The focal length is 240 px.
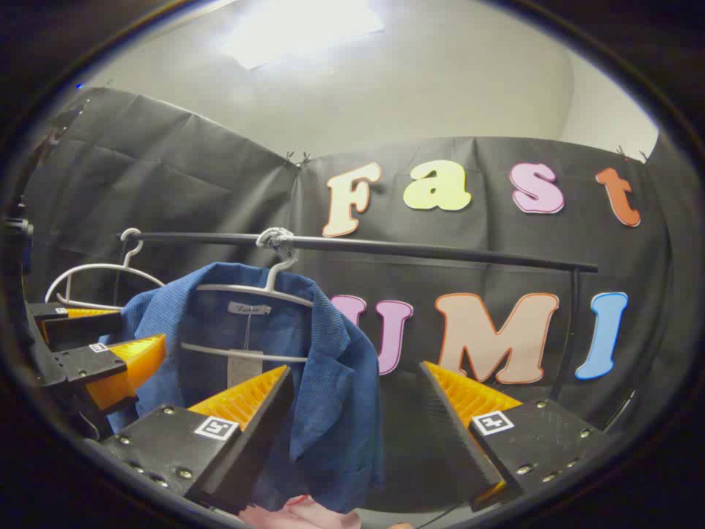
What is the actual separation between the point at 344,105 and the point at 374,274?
1.112 metres

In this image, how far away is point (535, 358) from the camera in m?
0.426

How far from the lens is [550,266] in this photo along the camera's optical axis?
23.2 cm

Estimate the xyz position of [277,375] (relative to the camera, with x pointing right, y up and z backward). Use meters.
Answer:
(-0.047, -0.079, -0.128)

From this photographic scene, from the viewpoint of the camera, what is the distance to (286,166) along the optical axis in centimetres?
115.0

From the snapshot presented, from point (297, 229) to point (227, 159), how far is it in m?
0.496

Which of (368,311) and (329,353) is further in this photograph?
(368,311)

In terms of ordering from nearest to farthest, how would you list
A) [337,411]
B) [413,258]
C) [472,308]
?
[337,411] < [472,308] < [413,258]

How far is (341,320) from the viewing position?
0.312 metres

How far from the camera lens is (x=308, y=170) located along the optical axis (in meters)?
1.169

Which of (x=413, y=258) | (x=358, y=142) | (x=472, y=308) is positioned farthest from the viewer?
(x=358, y=142)

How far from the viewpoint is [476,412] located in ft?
0.235

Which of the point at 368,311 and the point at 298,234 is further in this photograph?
the point at 298,234

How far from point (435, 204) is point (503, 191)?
0.252 metres

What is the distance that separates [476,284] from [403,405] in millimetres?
462

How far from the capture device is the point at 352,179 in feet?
3.136

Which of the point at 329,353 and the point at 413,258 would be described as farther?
the point at 413,258

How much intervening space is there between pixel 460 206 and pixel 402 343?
522 millimetres

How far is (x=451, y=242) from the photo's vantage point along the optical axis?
0.664m

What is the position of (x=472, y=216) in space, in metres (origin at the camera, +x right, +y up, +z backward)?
(0.377, 0.174, -0.654)

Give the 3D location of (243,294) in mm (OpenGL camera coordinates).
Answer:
(-133, -40, -261)

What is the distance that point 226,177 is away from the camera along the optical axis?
0.803 metres

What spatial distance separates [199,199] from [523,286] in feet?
3.584
